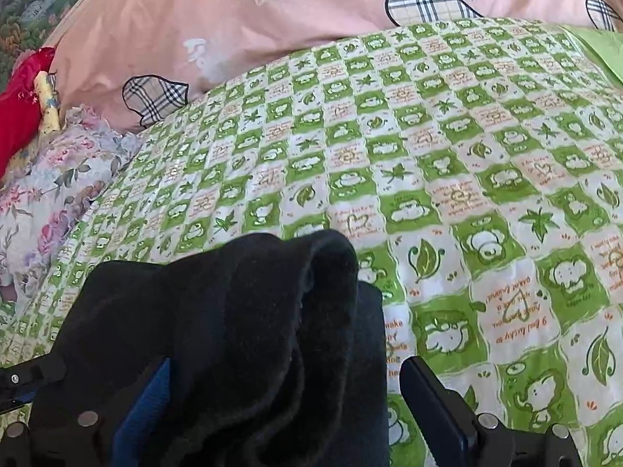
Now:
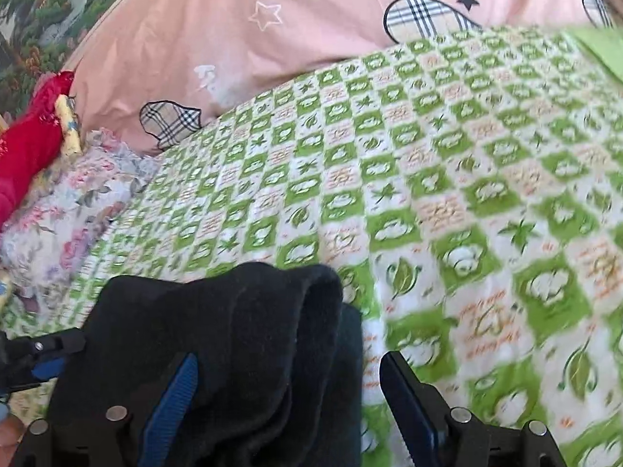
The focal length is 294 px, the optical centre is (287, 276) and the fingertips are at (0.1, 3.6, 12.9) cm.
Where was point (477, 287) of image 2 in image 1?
[502, 273]
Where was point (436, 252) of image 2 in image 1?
[458, 236]
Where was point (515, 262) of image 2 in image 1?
[537, 250]
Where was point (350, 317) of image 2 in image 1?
[369, 297]
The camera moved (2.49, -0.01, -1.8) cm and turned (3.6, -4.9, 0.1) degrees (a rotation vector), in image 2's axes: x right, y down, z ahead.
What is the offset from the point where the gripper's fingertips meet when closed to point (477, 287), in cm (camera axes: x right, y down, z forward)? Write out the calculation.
Match in image 1: (502, 273)
Lens distortion: too large to triangulate
Estimated depth: about 14.0 cm
Right of the camera: about 10.6 cm
Down from the camera: about 0.6 cm
From the fingertips = (right, down, depth) - fingertips = (10.6, 0.6, 14.0) - (0.1, 3.6, 12.9) = (10.5, -3.0, 1.1) cm
Between the fingers? no
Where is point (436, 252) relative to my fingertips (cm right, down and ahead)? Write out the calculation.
Match in image 1: (458, 236)
Lens distortion: too large to triangulate
Estimated depth: about 17.0 cm
Right of the camera: about 9.5 cm
Down from the camera: about -1.5 cm
From the fingertips = (right, down, depth) - fingertips = (9.5, -1.5, 17.0) - (0.1, 3.6, 12.9) = (9.4, -5.1, 4.1) cm
Between the fingers? no
